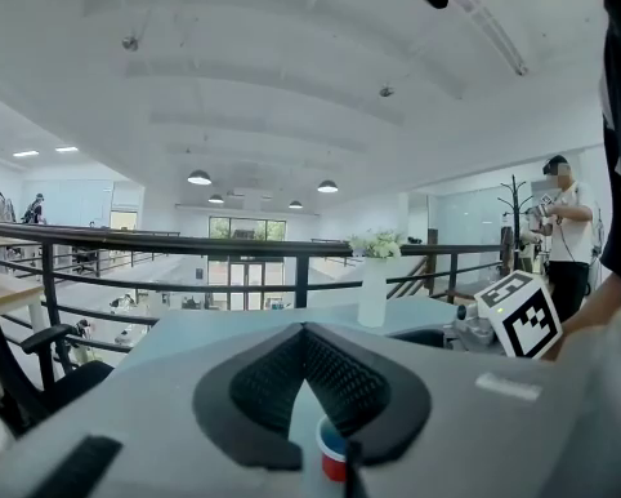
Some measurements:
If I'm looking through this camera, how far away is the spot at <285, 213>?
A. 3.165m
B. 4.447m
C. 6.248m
C
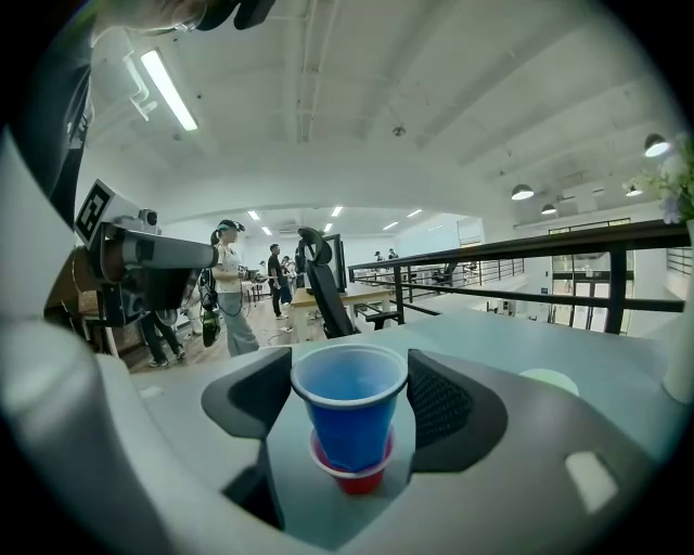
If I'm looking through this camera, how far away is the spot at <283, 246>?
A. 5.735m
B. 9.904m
A
